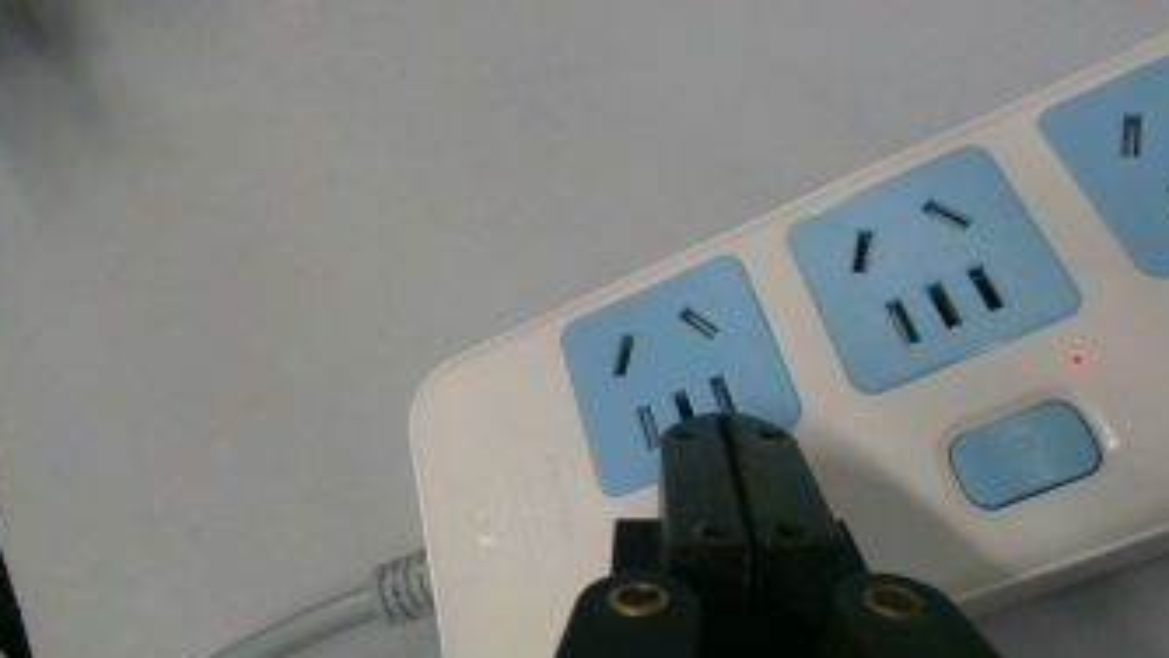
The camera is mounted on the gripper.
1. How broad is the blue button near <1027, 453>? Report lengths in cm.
About 1 cm
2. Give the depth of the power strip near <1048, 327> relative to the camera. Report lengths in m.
About 0.11 m
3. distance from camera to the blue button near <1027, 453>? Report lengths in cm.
About 10 cm
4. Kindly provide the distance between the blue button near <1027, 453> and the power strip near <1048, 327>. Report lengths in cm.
About 2 cm
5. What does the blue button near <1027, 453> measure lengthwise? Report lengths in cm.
About 2 cm
